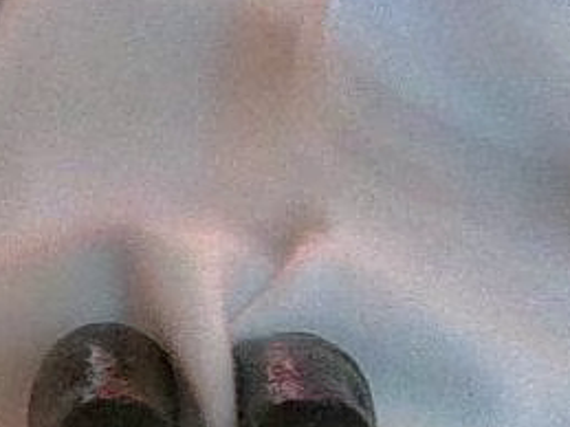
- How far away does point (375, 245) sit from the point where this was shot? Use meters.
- Somewhere near 0.117 metres.
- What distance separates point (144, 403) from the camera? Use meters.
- Around 0.072 metres.
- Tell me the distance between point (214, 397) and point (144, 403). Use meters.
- Approximately 0.009 metres.
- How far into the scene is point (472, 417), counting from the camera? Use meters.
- About 0.102 metres.
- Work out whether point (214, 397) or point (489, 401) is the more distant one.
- Point (489, 401) is the farther one.
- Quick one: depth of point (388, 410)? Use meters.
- About 0.105 metres.
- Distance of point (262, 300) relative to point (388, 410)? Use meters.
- They're about 0.021 metres apart.
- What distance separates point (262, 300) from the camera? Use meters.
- It's about 0.097 metres away.
